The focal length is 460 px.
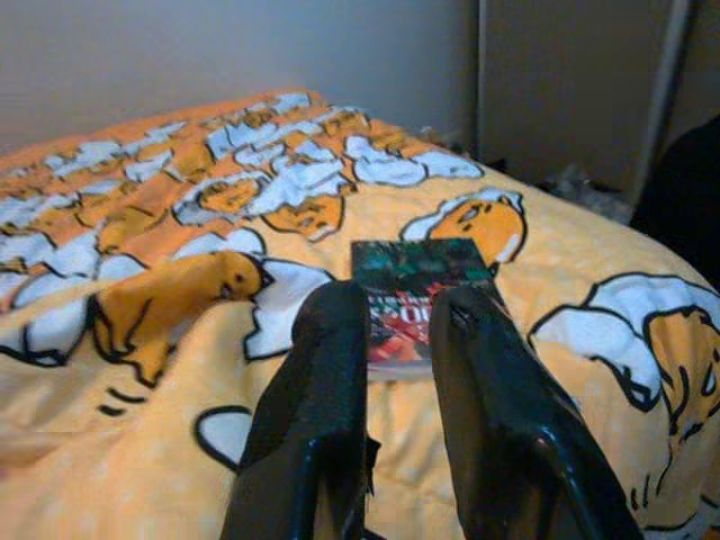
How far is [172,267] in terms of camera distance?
35.7 cm

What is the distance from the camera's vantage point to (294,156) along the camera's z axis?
799 mm

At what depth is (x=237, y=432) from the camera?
0.270 meters

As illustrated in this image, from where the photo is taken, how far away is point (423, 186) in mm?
621

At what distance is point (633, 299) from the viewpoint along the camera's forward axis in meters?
0.380

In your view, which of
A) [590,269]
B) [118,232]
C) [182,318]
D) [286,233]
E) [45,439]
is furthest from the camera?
[118,232]

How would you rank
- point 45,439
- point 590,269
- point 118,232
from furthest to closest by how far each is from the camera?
point 118,232 → point 590,269 → point 45,439

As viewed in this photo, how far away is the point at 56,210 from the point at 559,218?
2.537 feet

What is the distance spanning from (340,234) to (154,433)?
327mm

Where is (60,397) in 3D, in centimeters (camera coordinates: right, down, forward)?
(-19.4, 8.0, 29.4)

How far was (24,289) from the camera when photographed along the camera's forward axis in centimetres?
54.3

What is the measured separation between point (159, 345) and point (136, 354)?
1.7cm

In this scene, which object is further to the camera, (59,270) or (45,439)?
(59,270)

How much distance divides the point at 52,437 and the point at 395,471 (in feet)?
0.701

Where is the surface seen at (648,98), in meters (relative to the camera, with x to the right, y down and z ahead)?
(0.662, -0.406, 1.057)

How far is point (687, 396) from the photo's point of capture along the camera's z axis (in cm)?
34.7

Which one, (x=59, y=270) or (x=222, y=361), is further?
(x=59, y=270)

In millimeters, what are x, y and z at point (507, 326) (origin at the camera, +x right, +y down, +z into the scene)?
(25, 9, 80)

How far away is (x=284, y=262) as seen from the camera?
0.394 metres

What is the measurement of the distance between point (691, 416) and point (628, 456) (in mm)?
94

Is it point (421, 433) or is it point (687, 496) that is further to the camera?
point (687, 496)

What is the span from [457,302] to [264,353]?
0.283 metres

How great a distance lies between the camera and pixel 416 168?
68.3 centimetres
